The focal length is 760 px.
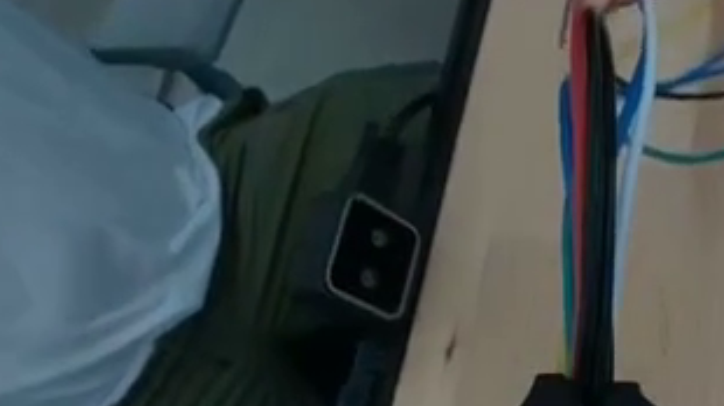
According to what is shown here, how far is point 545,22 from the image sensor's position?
0.37m

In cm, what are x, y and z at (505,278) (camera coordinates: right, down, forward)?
(6.0, 3.2, 31.4)

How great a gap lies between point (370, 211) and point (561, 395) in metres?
0.23

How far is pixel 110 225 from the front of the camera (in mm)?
734

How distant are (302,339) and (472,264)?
504 mm

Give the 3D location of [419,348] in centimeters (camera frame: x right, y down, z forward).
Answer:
(2.5, 6.3, 32.9)

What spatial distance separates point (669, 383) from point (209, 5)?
858 mm

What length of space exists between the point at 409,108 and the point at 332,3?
1.84 metres

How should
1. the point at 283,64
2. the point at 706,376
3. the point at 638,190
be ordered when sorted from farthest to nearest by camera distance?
the point at 283,64, the point at 638,190, the point at 706,376

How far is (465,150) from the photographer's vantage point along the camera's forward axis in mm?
366

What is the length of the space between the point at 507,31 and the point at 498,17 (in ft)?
0.04

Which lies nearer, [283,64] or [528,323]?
[528,323]

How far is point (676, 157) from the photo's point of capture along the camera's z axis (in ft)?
0.93

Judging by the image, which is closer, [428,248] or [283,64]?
[428,248]

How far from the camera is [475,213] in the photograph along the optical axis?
34.2cm

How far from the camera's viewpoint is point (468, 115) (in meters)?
0.38

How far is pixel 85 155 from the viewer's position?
733 mm

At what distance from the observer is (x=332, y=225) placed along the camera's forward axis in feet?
1.04

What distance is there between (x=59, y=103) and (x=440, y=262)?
0.50 meters

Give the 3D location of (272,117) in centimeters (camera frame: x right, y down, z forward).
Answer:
(-9.2, -9.0, 86.7)

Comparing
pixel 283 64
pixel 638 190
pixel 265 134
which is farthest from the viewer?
pixel 283 64

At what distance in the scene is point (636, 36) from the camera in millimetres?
322

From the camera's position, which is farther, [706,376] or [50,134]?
[50,134]
